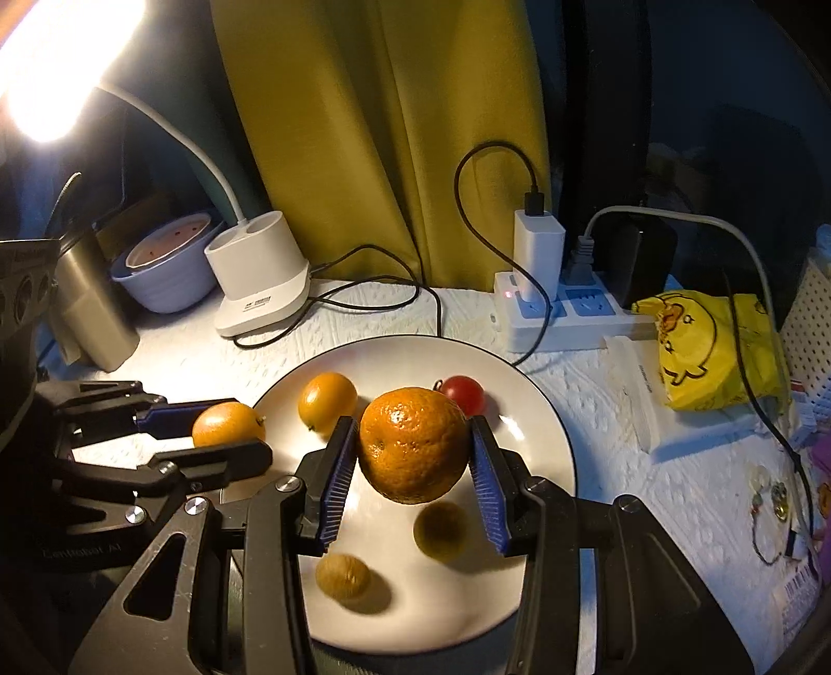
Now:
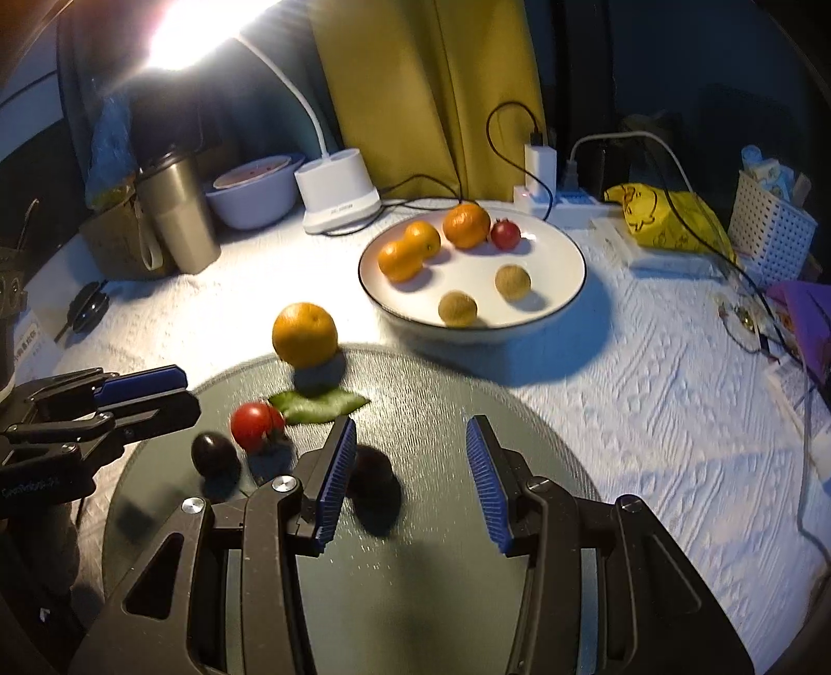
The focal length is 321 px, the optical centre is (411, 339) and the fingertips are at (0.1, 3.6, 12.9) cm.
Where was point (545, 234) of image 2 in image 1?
[522, 394]
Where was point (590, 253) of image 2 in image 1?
[595, 412]
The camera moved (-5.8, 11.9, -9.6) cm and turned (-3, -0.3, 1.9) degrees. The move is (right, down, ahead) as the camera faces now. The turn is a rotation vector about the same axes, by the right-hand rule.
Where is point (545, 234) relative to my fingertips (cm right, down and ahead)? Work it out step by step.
Same point in image 1: (522, 394)
Lens distortion: too large to triangulate
Depth by eye ≈ 26.2 cm
Right of the camera ≈ 12.2 cm
Down from the camera ≈ -9.5 cm
Offset = (right, down, depth) - fingertips = (12.2, -9.5, 26.2) - (0.1, 3.6, 12.9) = (12.1, -13.1, 13.3) cm
Between the fingers? no
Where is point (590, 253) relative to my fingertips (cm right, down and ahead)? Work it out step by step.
Same point in image 1: (595, 412)
Lens distortion: too large to triangulate
Depth by eye ≈ 27.2 cm
Right of the camera ≈ 17.6 cm
Down from the camera ≈ -8.5 cm
Offset = (right, down, depth) - fingertips = (17.6, -8.5, 27.2) - (0.1, 3.6, 12.9) = (17.5, -12.1, 14.3) cm
Between the fingers? no
